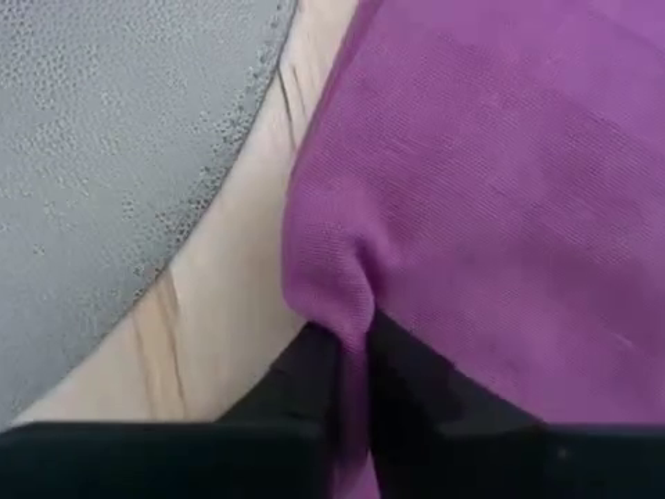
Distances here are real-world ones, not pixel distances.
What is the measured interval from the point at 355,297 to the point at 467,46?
0.062 m

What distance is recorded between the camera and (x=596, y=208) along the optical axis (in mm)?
109

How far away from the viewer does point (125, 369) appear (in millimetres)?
101

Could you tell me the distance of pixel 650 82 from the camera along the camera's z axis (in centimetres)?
10.9

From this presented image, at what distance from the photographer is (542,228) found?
10.8cm

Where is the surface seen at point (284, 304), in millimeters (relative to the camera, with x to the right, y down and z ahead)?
(-12, 13, 106)

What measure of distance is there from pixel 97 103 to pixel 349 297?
0.232 ft

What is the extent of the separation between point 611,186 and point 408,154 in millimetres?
49

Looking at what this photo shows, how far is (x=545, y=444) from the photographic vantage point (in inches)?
1.43

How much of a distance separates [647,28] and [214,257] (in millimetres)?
114

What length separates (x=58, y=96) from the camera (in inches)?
3.73

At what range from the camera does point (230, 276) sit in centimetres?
10.3

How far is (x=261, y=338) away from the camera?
105 millimetres

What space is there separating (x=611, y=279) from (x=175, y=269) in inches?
4.06

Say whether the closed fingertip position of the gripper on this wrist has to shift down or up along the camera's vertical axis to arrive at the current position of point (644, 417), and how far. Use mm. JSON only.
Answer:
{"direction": "down", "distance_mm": 22}

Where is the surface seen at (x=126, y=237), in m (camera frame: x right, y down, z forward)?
(-0.047, -0.003, 0.099)

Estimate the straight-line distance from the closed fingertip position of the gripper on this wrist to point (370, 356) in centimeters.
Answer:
2.5

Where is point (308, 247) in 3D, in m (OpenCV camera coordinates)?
(-0.006, 0.000, 0.099)

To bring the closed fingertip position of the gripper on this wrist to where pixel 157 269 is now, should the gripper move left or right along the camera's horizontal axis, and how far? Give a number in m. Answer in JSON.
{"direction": "left", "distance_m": 0.043}

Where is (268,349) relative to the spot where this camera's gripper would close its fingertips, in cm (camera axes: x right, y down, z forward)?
(-1.8, 0.5, -0.4)

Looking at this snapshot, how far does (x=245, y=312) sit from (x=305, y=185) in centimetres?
3.3

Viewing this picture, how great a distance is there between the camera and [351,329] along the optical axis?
0.095 metres
